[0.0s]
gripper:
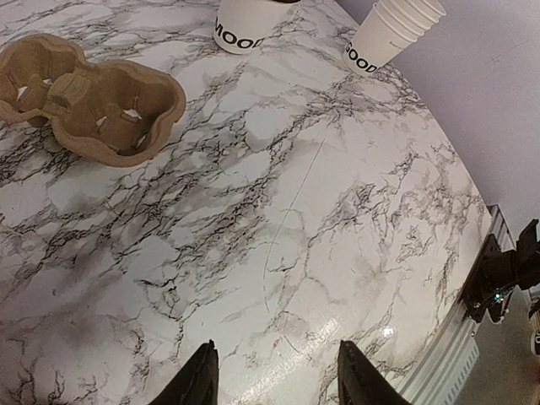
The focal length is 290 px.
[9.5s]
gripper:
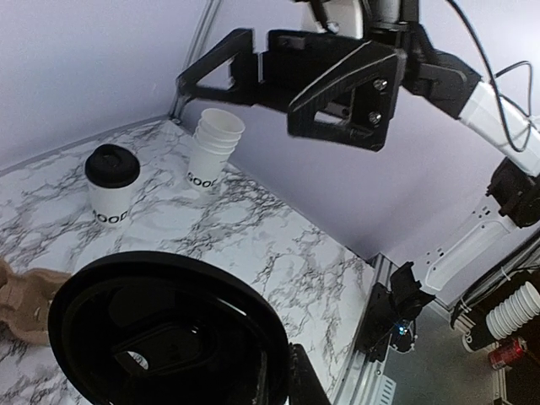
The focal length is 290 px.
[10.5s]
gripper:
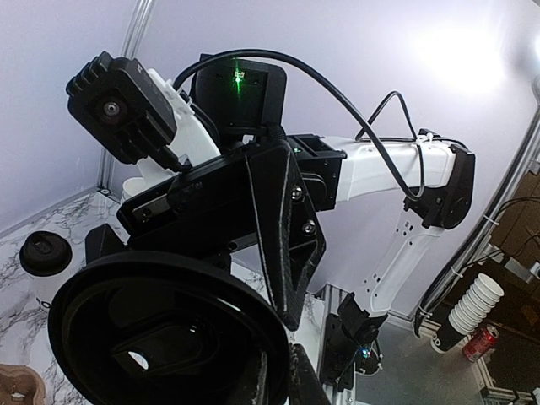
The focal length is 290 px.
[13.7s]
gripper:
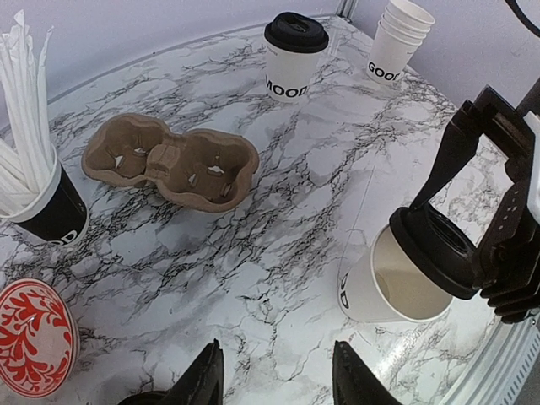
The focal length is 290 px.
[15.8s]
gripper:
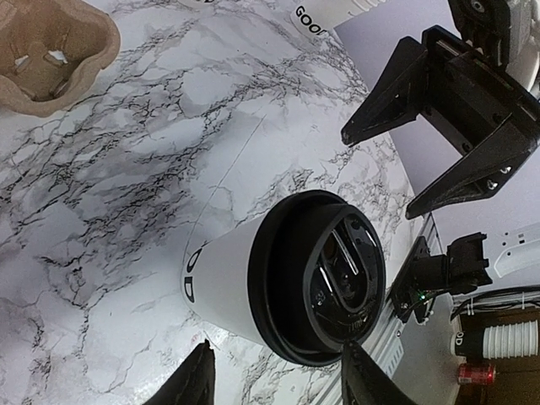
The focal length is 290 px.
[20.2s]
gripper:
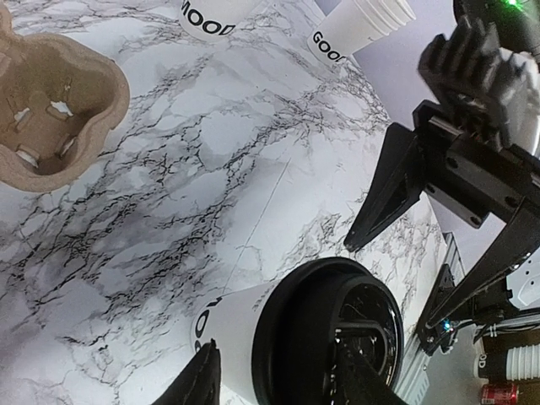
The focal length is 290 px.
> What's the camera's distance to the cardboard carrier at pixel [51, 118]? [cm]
15.4 centimetres
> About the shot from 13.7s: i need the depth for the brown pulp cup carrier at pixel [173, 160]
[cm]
30.1 centimetres
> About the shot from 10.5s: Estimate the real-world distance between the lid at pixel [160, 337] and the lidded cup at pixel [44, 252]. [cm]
37.7 centimetres
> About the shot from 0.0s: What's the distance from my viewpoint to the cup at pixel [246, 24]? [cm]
28.6 centimetres
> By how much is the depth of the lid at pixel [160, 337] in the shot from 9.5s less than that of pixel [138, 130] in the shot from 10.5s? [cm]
3.2 centimetres
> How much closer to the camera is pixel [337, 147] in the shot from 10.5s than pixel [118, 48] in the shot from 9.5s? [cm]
22.2 centimetres
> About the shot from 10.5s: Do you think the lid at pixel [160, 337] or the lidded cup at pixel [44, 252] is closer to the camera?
The lid
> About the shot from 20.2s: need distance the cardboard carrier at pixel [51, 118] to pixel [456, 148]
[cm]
26.1 centimetres
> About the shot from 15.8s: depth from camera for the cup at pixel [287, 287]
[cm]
10.9 centimetres
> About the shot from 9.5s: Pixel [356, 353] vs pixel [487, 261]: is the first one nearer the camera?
Yes
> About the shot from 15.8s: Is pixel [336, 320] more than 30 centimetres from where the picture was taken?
No
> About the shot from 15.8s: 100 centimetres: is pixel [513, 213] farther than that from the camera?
No
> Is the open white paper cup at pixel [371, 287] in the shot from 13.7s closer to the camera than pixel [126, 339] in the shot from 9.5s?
No
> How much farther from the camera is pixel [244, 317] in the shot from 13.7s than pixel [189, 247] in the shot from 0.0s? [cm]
4.4 centimetres
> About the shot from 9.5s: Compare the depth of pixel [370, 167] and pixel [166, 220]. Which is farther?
Pixel [370, 167]
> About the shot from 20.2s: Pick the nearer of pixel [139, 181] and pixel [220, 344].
Pixel [220, 344]
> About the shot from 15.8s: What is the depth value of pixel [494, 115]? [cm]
11.9 centimetres
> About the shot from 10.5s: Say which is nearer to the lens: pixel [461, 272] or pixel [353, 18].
Pixel [353, 18]
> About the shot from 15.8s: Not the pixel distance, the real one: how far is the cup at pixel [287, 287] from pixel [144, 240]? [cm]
12.9 centimetres
